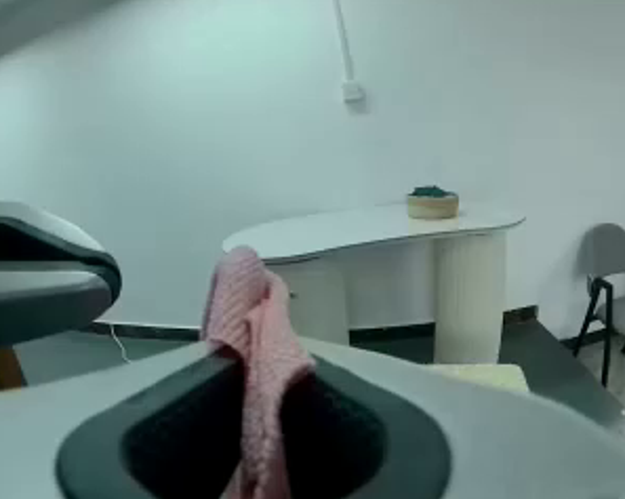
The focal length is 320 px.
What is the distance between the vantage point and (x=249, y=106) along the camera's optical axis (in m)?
1.526

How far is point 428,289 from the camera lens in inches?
69.18

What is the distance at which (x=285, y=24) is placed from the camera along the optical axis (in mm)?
1385

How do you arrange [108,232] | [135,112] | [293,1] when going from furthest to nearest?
[108,232] > [135,112] > [293,1]

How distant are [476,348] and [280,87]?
1521 millimetres

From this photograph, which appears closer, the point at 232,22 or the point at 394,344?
the point at 232,22

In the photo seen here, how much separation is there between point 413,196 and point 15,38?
303.2 cm

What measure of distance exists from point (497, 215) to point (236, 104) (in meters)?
1.339

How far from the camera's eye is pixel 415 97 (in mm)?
1469

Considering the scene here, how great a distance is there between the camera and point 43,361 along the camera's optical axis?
166.7cm

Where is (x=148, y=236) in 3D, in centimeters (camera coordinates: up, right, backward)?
(5.1, -101.0, -180.7)

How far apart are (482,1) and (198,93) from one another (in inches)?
64.45

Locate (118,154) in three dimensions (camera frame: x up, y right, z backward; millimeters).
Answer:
(555, -1191, -1662)

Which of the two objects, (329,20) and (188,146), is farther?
(188,146)

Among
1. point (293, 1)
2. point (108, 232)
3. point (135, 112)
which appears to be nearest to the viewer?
point (293, 1)

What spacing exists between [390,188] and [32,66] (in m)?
2.635

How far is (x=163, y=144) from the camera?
1620mm

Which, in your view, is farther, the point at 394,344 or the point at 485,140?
the point at 394,344

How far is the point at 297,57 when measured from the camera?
143.8cm

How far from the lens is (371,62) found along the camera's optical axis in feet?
4.682

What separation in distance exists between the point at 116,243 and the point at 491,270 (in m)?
2.067

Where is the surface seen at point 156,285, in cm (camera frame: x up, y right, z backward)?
(-25.9, -98.5, -190.6)

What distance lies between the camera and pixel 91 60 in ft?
4.871
